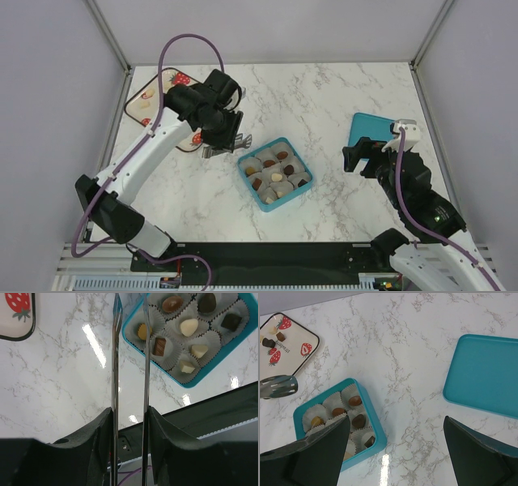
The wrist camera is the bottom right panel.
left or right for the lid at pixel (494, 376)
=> Right, that's it.
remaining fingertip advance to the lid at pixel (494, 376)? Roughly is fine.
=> I'd say 8in.
